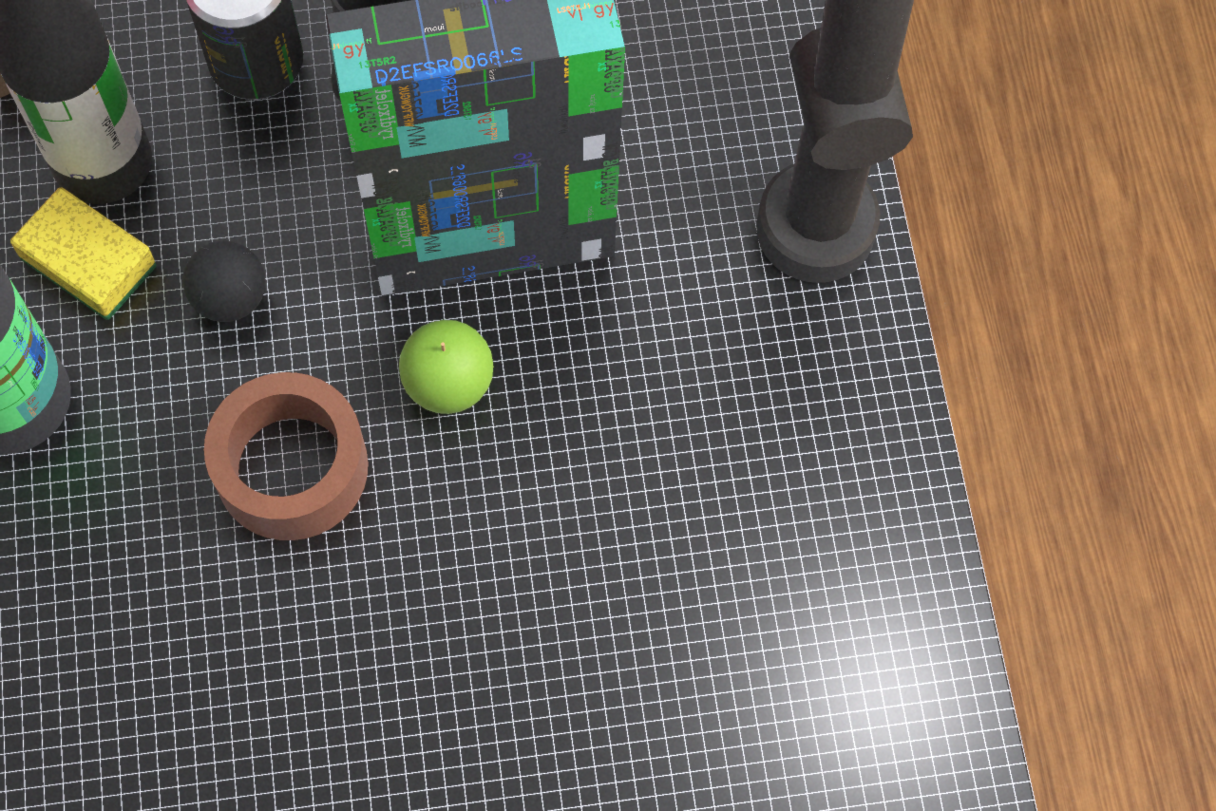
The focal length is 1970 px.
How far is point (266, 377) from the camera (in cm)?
138.2
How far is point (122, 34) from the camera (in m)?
1.54
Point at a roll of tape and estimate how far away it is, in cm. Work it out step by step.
Position in the image: (263, 411)
Endpoints: (250, 380), (325, 530)
Size in pixels = √((325 - 250)² + (530 - 380)²) = 168 px
True size ≈ 11.7 cm
Distance = focal length · true size / size in pixels = 1970 · 11.7 / 168 = 137.2 cm
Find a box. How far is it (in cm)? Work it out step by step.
Position in the image: (482, 134)
Endpoints: (352, 155), (621, 108)
Size in pixels = √((621 - 352)² + (155 - 108)²) = 273 px
True size ≈ 17.5 cm
Distance = focal length · true size / size in pixels = 1970 · 17.5 / 273 = 126.3 cm
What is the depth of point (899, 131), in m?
1.28
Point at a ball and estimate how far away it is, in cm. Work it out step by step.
Position in the image: (224, 281)
Endpoints: (206, 245), (242, 317)
Size in pixels = √((242 - 206)² + (317 - 245)²) = 80 px
True size ≈ 5.7 cm
Distance = focal length · true size / size in pixels = 1970 · 5.7 / 80 = 140.4 cm
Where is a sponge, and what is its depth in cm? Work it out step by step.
Position in the image: (84, 253)
Endpoints: (32, 216), (135, 289)
Size in pixels = √((135 - 32)² + (289 - 216)²) = 126 px
True size ≈ 9.2 cm
Distance = focal length · true size / size in pixels = 1970 · 9.2 / 126 = 143.8 cm
